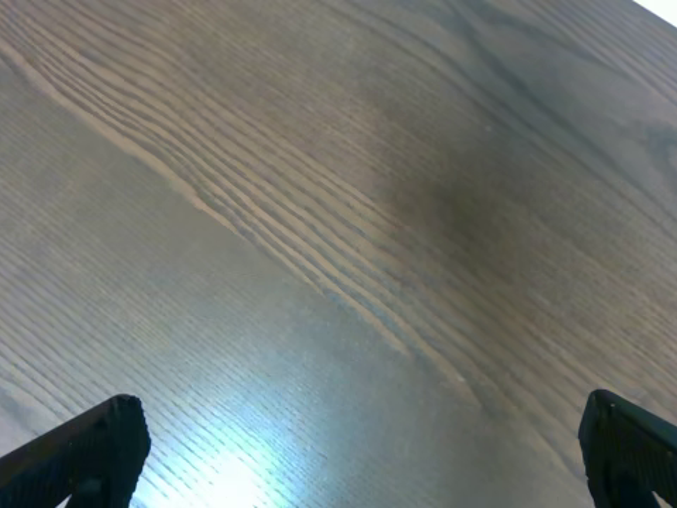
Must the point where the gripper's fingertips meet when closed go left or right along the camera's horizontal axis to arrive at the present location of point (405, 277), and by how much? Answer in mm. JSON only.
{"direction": "right", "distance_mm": 47}

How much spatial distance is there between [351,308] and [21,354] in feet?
0.762

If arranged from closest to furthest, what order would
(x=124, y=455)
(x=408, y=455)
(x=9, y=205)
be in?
1. (x=124, y=455)
2. (x=408, y=455)
3. (x=9, y=205)

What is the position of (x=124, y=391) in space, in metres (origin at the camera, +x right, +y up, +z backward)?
(-0.147, -0.095, -0.319)

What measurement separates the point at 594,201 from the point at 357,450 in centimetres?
25.7

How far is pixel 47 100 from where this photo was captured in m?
0.354

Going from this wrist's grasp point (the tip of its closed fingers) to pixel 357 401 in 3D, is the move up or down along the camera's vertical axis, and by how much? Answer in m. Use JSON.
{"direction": "down", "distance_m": 0.069}

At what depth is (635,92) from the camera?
0.360 metres

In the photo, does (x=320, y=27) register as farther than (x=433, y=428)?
Yes

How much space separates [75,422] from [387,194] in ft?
0.943

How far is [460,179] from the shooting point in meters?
0.347

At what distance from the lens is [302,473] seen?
1.025 ft

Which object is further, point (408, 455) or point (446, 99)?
point (446, 99)

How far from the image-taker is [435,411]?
32.0cm

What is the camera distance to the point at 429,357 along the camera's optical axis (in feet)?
1.070

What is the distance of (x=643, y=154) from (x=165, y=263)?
0.377 metres

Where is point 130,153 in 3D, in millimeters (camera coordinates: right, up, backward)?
(-156, 76, -348)

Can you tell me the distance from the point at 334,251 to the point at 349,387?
0.097m

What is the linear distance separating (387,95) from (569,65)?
0.152 metres

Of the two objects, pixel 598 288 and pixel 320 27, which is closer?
pixel 598 288

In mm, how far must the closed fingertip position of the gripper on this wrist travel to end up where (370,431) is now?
240

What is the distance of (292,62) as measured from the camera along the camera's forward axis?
362 mm

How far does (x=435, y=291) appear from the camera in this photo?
334 millimetres

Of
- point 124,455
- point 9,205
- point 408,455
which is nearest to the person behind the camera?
point 124,455

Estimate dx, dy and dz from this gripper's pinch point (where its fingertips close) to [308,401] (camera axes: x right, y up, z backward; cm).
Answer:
(-2.3, -6.9, -22.5)

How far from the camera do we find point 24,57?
360 mm

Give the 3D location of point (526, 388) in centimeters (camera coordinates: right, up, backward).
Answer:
(13.5, -9.7, -32.3)
